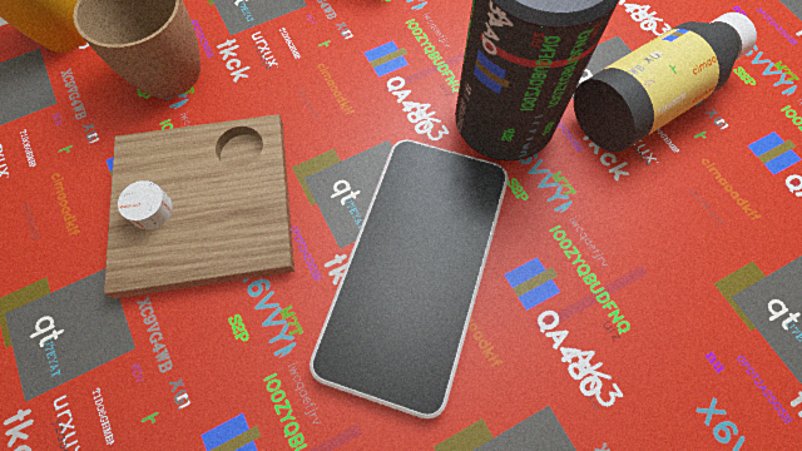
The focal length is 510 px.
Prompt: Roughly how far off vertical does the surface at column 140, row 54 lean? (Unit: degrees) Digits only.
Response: 1

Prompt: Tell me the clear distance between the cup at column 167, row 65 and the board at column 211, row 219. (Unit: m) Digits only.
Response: 0.028

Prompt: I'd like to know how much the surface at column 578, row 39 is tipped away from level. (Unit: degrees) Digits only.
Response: 90

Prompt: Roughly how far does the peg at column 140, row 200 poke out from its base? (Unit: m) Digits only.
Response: 0.014

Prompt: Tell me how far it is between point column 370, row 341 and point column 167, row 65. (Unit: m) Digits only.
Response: 0.209

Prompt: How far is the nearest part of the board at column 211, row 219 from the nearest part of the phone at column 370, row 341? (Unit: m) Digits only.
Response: 0.029

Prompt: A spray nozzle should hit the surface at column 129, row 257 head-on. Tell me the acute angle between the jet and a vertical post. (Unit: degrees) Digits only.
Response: 0

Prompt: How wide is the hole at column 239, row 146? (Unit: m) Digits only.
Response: 0.030

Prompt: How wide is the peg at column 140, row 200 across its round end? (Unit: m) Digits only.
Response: 0.025

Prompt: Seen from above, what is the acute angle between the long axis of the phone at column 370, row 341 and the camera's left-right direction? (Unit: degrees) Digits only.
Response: 72

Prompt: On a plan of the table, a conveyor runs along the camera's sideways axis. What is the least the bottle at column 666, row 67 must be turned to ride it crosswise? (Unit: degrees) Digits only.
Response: 57

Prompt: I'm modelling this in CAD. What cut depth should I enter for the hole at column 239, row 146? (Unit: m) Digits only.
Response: 0.010

